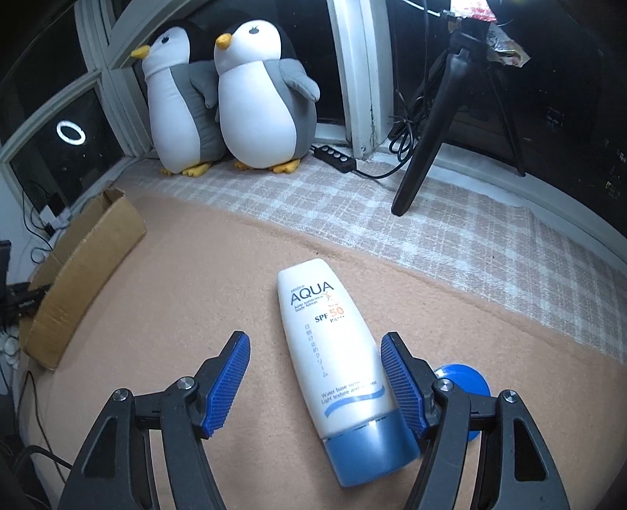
The depth of the black tripod at pixel (x=435, y=130) is 6.1 in.
The power strip at pixel (x=333, y=155) is at a depth of 11.1 in.
The distance from the black tripod at pixel (x=435, y=130) to the power strip at pixel (x=333, y=155) is 6.0 in.
The real-world distance between the blue disc at pixel (x=463, y=379) and the blue cap at pixel (x=372, y=451) is approximately 2.6 in.
